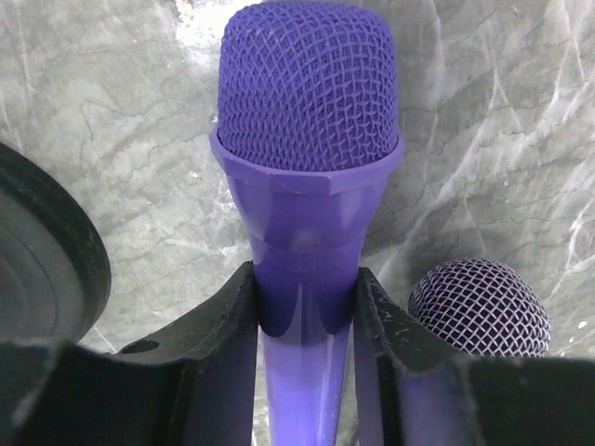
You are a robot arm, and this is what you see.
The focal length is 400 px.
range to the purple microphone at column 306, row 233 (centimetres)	10
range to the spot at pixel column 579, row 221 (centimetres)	15
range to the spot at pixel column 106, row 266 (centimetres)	16
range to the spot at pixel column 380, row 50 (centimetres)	9
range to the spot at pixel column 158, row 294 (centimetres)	17
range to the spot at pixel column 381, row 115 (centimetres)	9
